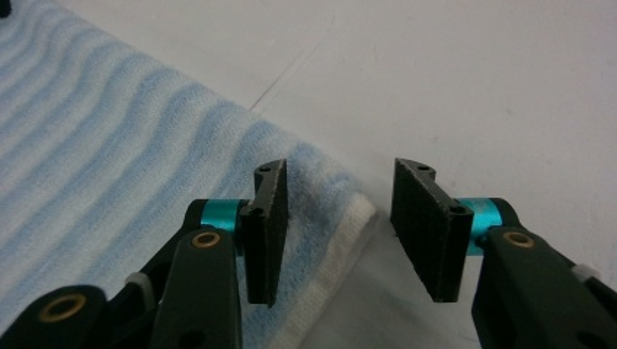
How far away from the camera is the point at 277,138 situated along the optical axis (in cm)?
10.2

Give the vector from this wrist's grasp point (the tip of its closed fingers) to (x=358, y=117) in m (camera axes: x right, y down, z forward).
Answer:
(0.012, -0.030, 0.015)

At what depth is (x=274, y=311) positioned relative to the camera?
3.45 inches

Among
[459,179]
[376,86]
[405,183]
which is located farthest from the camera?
[376,86]

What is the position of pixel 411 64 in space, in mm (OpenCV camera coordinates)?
(44, -47, 135)

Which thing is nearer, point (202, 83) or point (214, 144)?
point (214, 144)

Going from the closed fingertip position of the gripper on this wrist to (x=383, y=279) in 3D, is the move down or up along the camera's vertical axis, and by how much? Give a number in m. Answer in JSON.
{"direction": "down", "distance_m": 0.027}

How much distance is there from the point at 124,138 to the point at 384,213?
116 millimetres

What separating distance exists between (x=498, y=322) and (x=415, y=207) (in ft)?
0.096

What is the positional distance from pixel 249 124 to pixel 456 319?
9.2cm

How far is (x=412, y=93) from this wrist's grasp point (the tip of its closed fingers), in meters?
0.054

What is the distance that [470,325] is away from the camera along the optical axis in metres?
0.092

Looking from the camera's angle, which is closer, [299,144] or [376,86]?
[299,144]

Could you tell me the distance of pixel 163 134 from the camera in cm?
13.4

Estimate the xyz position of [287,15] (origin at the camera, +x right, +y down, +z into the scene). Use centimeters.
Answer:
(-1.0, -8.0, 16.0)

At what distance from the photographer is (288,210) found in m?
0.096

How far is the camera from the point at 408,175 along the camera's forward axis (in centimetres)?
8.4

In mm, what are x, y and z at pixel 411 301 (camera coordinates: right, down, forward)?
(32, 39, 97)

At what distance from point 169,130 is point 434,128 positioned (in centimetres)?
10.8

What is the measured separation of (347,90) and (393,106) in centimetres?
2.1

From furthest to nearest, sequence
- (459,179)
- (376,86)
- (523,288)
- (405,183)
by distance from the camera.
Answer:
1. (376,86)
2. (459,179)
3. (405,183)
4. (523,288)

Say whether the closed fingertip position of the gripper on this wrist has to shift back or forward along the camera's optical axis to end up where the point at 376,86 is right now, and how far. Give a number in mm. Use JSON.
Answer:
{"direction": "forward", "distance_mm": 20}

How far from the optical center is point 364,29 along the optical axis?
0.484ft

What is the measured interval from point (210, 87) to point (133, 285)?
104 mm

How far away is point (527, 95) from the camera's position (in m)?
0.121

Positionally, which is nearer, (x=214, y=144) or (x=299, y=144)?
(x=299, y=144)

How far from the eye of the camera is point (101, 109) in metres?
0.150
